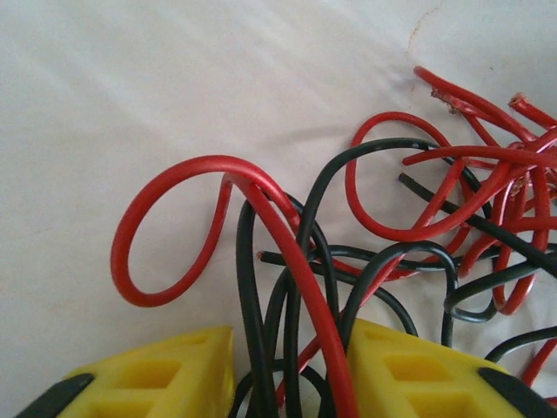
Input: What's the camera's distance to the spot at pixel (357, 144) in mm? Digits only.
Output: 111
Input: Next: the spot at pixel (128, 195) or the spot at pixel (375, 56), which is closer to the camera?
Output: spot at pixel (128, 195)
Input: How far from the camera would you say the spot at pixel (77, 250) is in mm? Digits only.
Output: 82
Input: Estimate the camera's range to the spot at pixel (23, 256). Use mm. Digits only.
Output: 78
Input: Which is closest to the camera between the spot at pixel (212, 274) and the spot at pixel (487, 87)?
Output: spot at pixel (212, 274)
